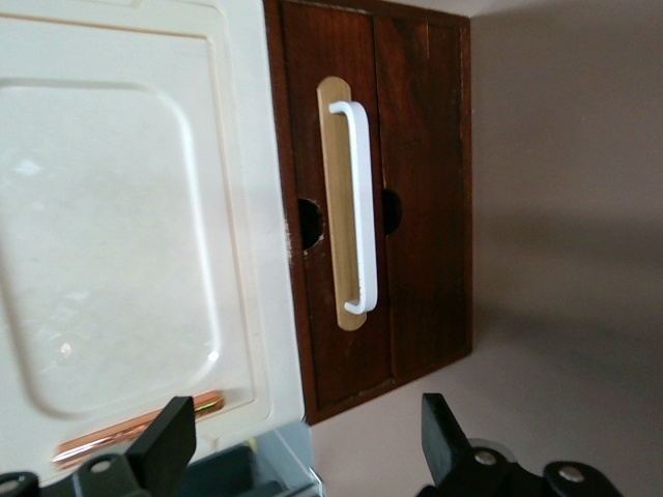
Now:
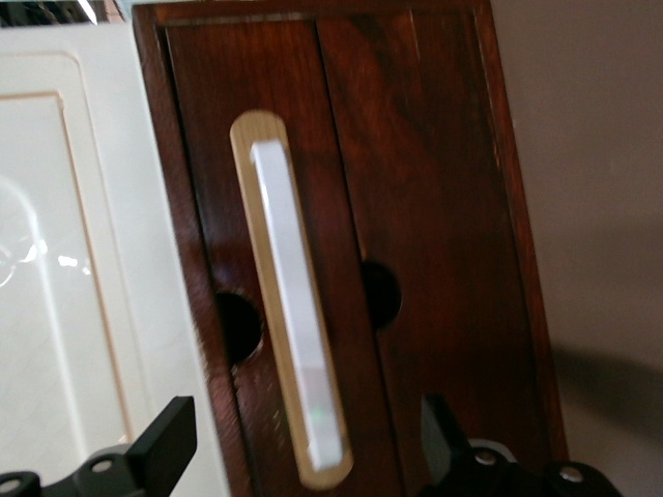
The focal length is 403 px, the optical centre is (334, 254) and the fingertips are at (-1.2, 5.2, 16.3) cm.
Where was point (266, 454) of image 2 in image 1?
[319, 308]
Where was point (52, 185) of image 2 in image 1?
[200, 107]
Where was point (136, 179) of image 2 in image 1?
[255, 111]
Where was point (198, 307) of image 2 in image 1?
[289, 206]
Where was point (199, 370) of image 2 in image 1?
[285, 251]
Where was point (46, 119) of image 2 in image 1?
[198, 56]
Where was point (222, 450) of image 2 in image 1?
[294, 304]
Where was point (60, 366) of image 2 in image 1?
[198, 240]
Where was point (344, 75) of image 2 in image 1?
[385, 60]
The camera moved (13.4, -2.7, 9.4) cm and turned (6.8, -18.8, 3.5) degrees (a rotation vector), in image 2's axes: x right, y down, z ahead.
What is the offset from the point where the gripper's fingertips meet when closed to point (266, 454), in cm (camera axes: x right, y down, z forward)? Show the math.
In image 1: (319, 308)
Lens distortion: small
Without the rotation = (319, 308) rotated by (-6.8, 18.8, -3.5) degrees = (461, 358)
Disparity in x = 461 - 266 = 195 px
Pixels from centre = 461 - 334 = 127 px
Depth = (focal length * move right - pixels from centre * move ahead) / disparity = (403 * 13.4 - 127 * 9.4) / 195 = (5400.2 - 1193.8) / 195 = 4206.4 / 195 = 21.6 cm
Right of the camera = (x - centre x) * depth / focal length = (266 - 334) * 21.6 / 403 = -3.6 cm
Down from the camera = (y - centre y) * depth / focal length = (454 - 254) * 21.6 / 403 = 10.7 cm
Offset = (right, down, depth) - fingertips = (-3.6, 10.7, 21.6) - (-1.2, 5.2, 16.3) = (-2.4, 5.5, 5.3) cm
If I closed now, would that point be between the fingertips? no
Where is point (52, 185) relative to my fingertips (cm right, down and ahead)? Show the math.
In image 1: (200, 107)
Lens distortion: small
Without the rotation = (200, 107) rotated by (-6.8, 18.8, -3.5) degrees = (332, 169)
Disparity in x = 332 - 52 = 280 px
Pixels from centre = 332 - 334 = -2 px
Depth = (focal length * move right - pixels from centre * move ahead) / disparity = (403 * 13.4 - (-2) * 9.4) / 280 = (5400.2 - (-18.8)) / 280 = 5419 / 280 = 19.4 cm
Right of the camera = (x - centre x) * depth / focal length = (52 - 334) * 19.4 / 403 = -13.6 cm
Down from the camera = (y - centre y) * depth / focal length = (185 - 254) * 19.4 / 403 = -3.3 cm
Offset = (right, down, depth) - fingertips = (-13.6, -3.3, 19.4) - (-1.2, 5.2, 16.3) = (-12.4, -8.5, 3.1) cm
If I closed now, would that point be between the fingertips? no
